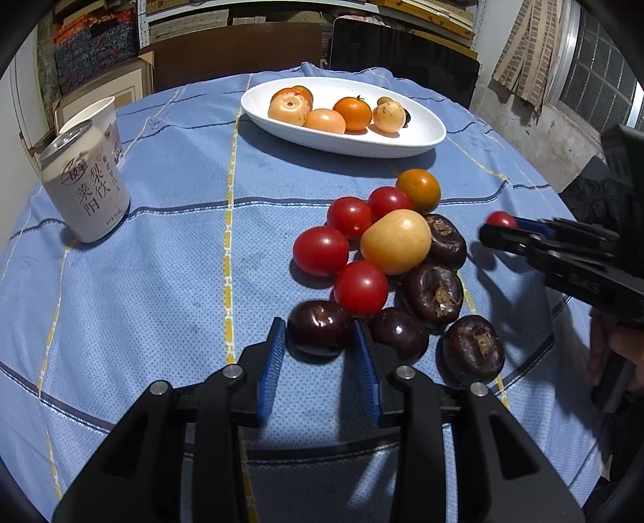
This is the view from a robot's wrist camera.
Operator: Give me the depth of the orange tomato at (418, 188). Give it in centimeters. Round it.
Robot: 17 cm.
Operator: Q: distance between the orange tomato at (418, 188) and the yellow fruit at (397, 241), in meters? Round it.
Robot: 0.07 m.
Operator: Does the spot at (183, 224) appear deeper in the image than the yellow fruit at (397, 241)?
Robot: Yes.
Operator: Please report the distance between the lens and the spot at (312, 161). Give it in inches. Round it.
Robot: 9 in.
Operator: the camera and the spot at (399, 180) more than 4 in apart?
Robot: Yes.
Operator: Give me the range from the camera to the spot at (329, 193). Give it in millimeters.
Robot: 194 mm.
